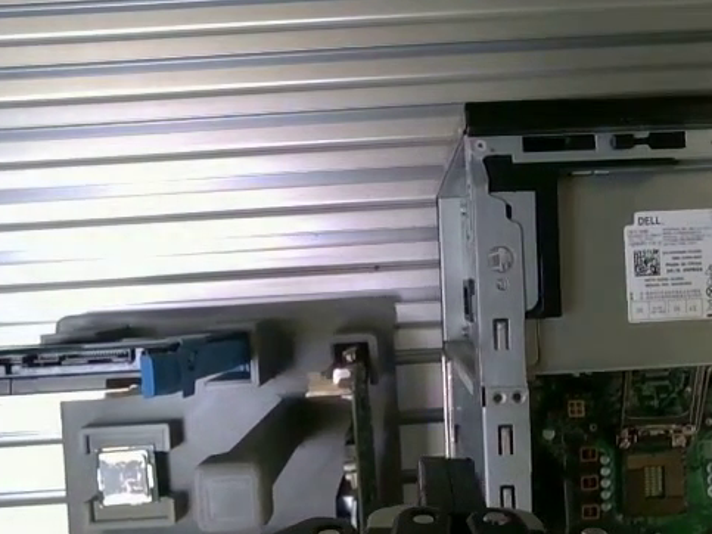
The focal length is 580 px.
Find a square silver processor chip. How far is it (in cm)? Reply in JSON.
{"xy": [124, 469], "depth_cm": 36.2}
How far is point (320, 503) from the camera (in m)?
0.374
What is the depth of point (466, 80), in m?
0.376
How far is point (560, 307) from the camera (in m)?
0.212
